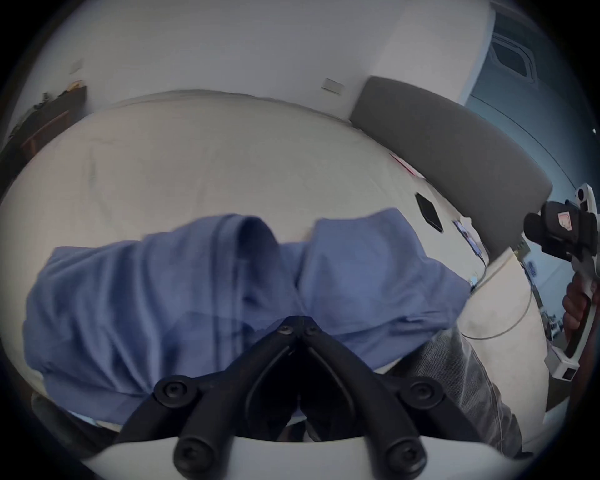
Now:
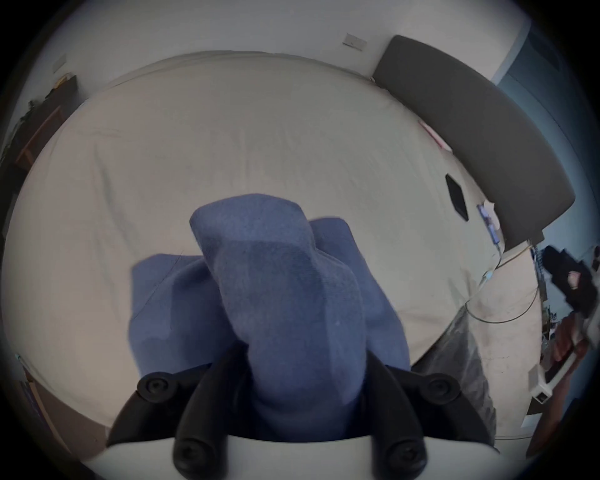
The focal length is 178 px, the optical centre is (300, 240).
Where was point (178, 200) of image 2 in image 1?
[147, 194]
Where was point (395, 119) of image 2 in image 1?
[365, 151]
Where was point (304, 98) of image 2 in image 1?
[276, 132]
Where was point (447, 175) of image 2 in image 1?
[417, 194]
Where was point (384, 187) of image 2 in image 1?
[342, 196]
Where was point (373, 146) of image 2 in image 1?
[335, 167]
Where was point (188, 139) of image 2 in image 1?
[168, 154]
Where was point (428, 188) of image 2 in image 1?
[394, 202]
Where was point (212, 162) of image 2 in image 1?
[182, 170]
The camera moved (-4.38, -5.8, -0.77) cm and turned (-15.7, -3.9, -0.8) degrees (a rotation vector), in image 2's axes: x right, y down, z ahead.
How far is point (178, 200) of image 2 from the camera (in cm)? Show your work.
In image 1: (147, 194)
Lens distortion: too large to triangulate
Depth ≈ 15.4 cm
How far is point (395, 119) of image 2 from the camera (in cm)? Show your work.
In image 1: (365, 151)
Lens distortion: too large to triangulate
Depth ≈ 47.7 cm
